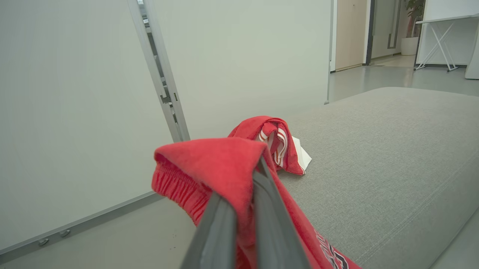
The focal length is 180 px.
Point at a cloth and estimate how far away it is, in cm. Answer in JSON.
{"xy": [265, 129], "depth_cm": 35.7}
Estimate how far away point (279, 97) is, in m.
1.051
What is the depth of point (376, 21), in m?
3.334
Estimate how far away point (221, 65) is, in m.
0.846
